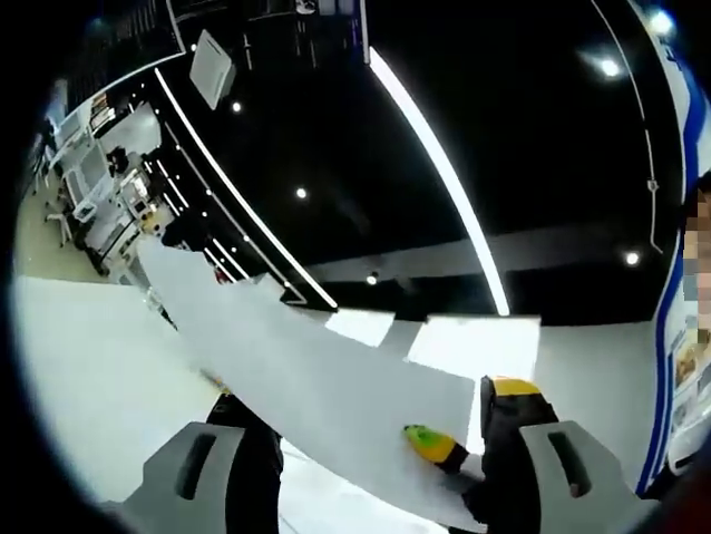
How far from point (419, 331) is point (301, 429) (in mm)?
3387

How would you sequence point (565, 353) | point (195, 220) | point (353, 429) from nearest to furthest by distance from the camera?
point (353, 429), point (565, 353), point (195, 220)

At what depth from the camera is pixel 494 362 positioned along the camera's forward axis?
7.010ft

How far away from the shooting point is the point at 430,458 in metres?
0.155

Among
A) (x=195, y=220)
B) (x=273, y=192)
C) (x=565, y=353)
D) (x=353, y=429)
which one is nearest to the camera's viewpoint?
(x=353, y=429)

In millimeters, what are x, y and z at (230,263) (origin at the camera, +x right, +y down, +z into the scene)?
(-3719, -100, 6256)

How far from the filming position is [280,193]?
3.330 meters

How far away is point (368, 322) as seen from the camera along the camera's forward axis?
4209 mm

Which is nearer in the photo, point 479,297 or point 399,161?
point 399,161

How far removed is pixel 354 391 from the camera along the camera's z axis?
0.633ft

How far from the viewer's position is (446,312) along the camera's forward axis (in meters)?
3.225

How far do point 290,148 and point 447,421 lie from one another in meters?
3.065

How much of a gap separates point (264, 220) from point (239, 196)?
2.202ft

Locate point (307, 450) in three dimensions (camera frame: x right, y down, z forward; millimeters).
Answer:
(-45, 156, 153)

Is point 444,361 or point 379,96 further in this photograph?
point 444,361

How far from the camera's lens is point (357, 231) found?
10.062ft

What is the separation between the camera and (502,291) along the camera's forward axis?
81.30 inches

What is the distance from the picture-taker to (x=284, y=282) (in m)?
5.605

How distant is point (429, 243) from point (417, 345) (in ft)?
4.871

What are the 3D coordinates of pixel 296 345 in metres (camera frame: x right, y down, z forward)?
(-0.055, 0.071, 0.204)

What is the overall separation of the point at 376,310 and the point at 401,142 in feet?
10.125

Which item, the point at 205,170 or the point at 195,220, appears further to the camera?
the point at 205,170

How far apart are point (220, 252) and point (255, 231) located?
8.234 feet
